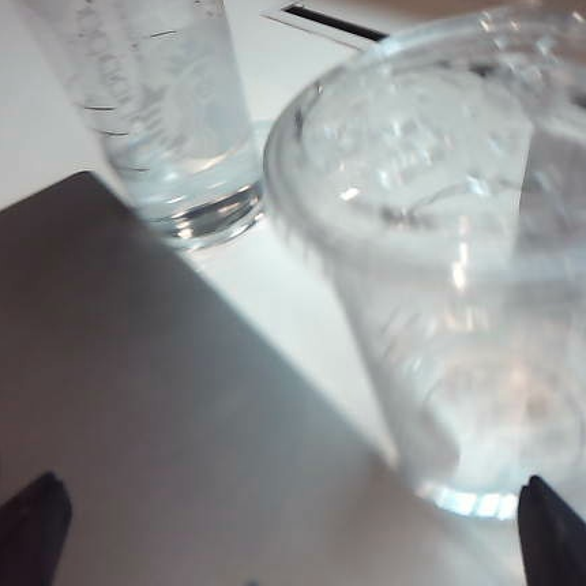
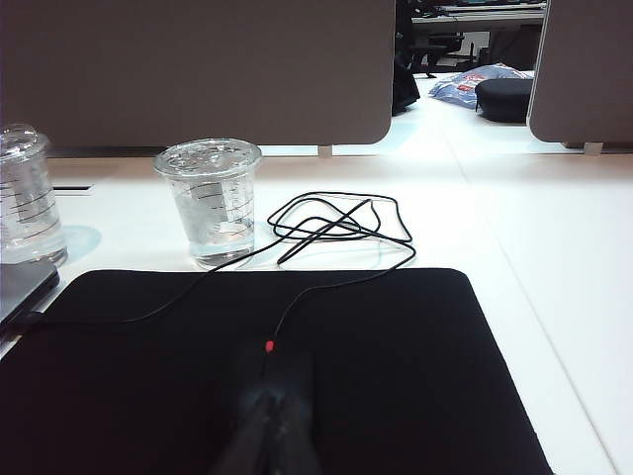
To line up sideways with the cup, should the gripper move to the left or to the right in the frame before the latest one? left
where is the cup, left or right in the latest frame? left
